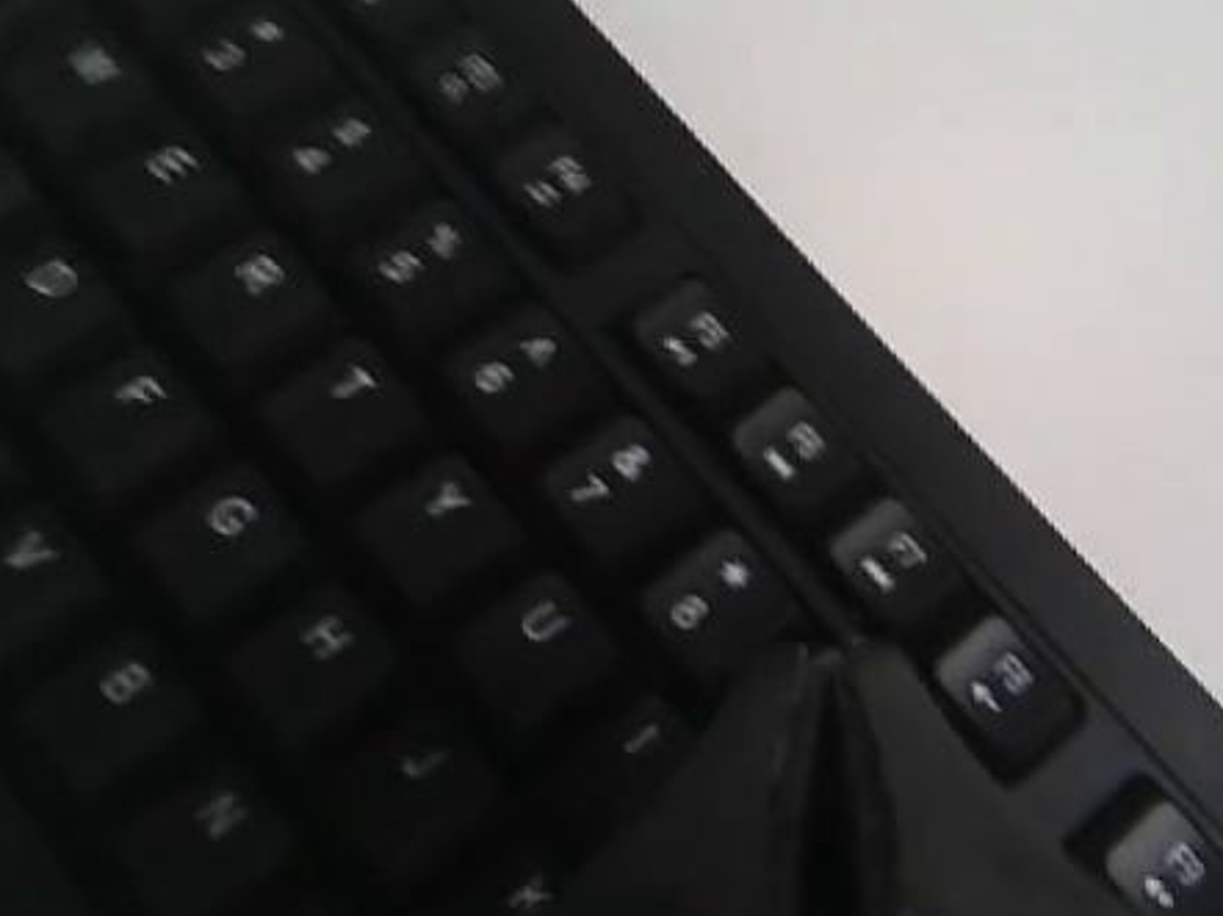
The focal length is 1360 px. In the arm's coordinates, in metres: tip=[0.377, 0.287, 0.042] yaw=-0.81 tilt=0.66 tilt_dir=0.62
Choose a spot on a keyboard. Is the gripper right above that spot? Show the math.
Keyboard: pixel (399, 433)
Going straight down, the gripper lands at: (777, 822)
Gap right in the picture ≈ -0.046 m
Gap up in the picture ≈ 0.043 m
Picture right, in the arm's axes = (cos(yaw), sin(yaw)) = (cos(-0.81), sin(-0.81)) = (0.689, -0.724)
Picture up, in the arm's axes = (-sin(yaw), cos(yaw)) = (0.724, 0.689)
Move = gap right × picture right + gap up × picture up = -0.046 × (0.689, -0.724) + 0.043 × (0.724, 0.689) = (-0.001, 0.063) m
New position = tip + move = (0.377, 0.287) + (-0.001, 0.063) = (0.376, 0.350) m
Length of the move = √((-0.001)² + 0.063²) = 0.063 m
Lined up (within 0.02 m)? 0.063 ≥ 0.02, so no
